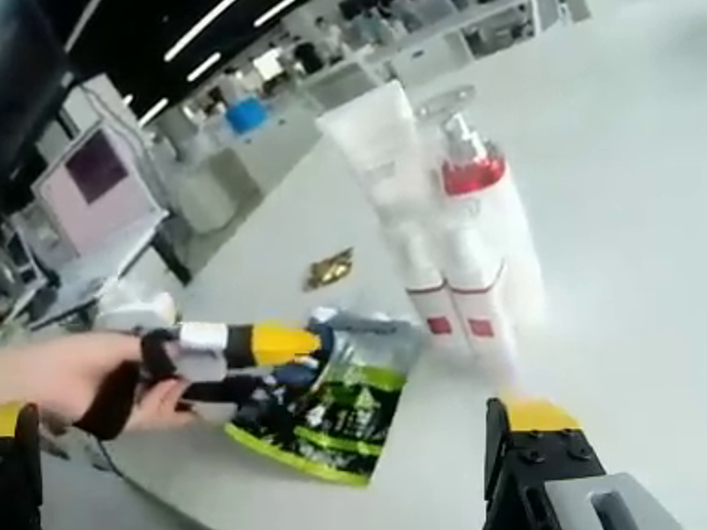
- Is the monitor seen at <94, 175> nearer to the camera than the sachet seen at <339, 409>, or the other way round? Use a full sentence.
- Of the sachet seen at <339, 409> and the monitor seen at <94, 175>, nearest the camera position is the sachet.
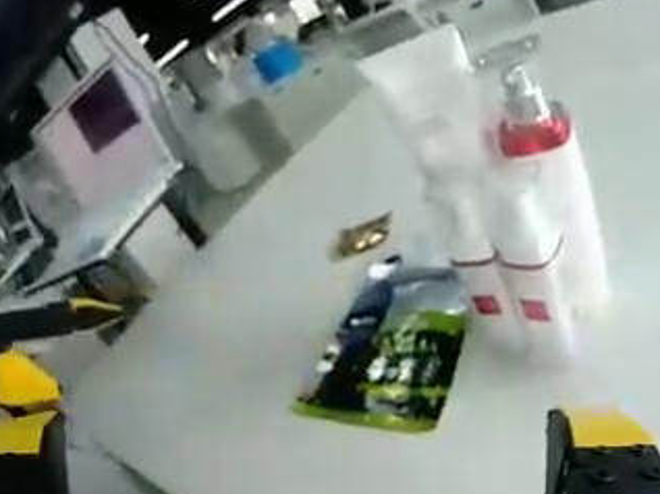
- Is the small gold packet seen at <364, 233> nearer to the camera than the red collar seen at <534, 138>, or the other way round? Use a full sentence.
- Of the red collar seen at <534, 138> and the small gold packet seen at <364, 233>, nearest the camera position is the red collar.
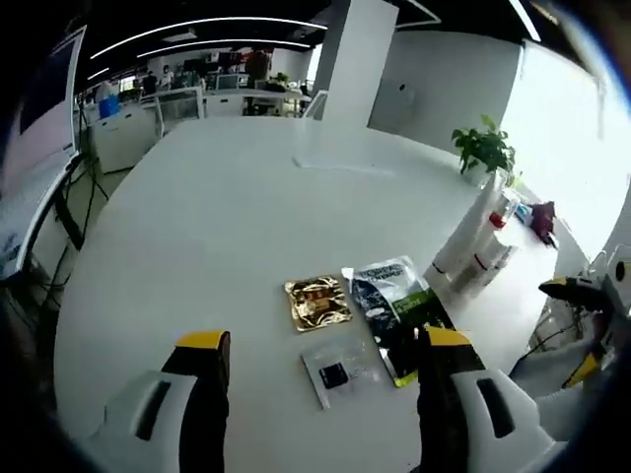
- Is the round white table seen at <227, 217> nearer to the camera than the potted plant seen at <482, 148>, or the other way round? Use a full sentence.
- Of the potted plant seen at <482, 148> and the round white table seen at <227, 217>, nearest the camera position is the round white table.
